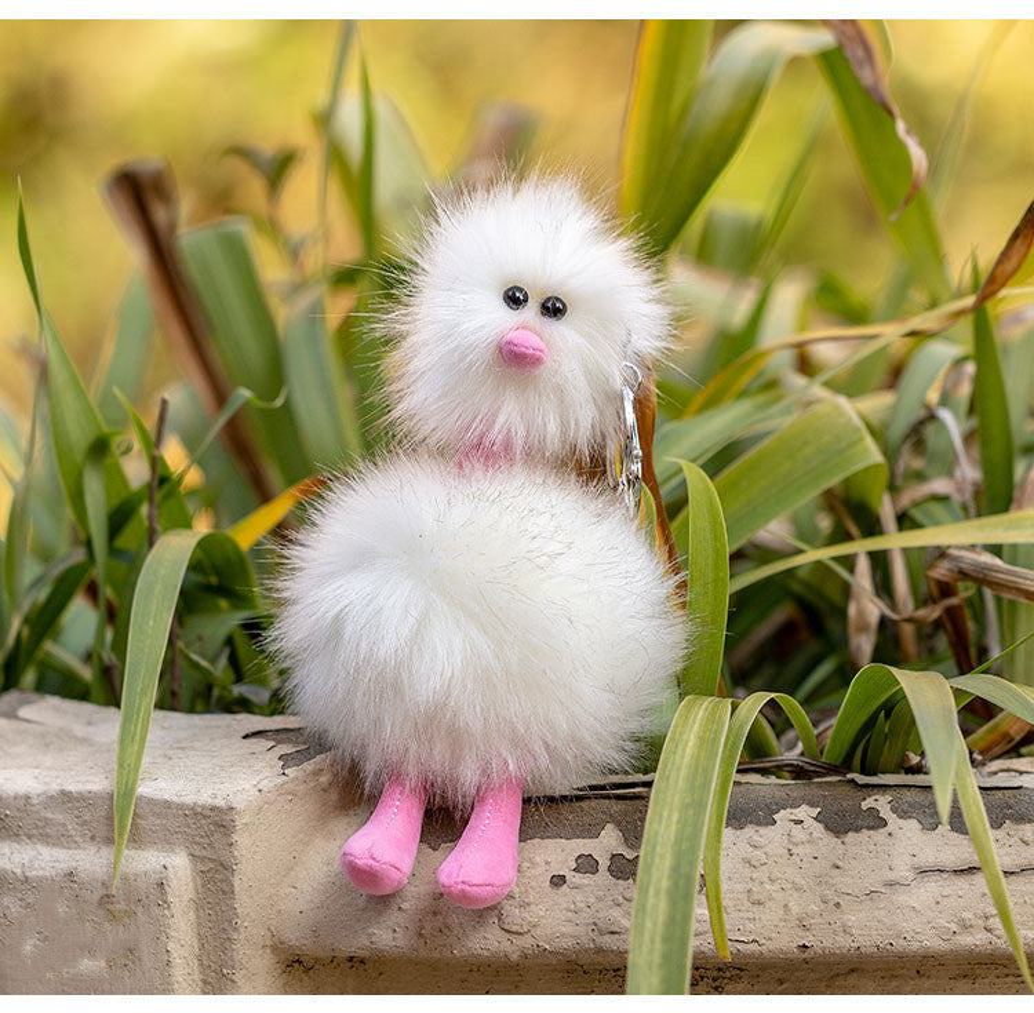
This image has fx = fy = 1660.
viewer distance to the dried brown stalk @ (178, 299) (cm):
60.1
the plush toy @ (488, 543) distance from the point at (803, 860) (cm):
10.9
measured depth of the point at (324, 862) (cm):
40.2
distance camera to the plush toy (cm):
37.7
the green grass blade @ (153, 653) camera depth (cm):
39.5
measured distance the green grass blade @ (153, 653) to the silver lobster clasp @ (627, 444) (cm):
12.7
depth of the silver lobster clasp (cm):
41.8
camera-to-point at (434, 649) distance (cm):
37.1
